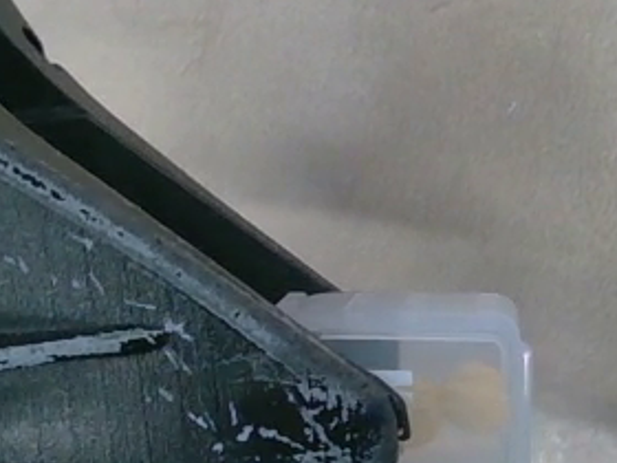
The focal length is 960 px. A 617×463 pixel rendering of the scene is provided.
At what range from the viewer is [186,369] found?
0.399 ft

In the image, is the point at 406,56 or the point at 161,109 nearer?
the point at 406,56

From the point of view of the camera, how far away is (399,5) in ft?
0.718

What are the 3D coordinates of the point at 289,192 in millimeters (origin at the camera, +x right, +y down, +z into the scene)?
(-4, -9, 241)

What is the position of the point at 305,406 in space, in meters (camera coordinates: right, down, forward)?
(0.000, 0.022, 0.120)

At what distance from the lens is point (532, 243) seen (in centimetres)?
20.1

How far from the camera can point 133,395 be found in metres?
0.123

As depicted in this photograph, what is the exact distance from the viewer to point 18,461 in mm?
126

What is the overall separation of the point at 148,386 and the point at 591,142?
0.363ft

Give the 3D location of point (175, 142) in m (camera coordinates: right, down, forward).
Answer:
(-0.035, -0.024, 0.266)

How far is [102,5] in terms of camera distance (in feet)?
0.921

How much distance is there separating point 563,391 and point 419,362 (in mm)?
77

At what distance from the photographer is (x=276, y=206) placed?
24.4cm

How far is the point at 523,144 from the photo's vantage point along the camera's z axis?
20.1 cm

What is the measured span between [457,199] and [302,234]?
0.045 meters

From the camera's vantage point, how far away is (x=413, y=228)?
0.219 m

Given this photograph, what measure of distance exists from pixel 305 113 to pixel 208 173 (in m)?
0.035

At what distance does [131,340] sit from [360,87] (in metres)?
0.121

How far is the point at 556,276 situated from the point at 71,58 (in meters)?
0.163
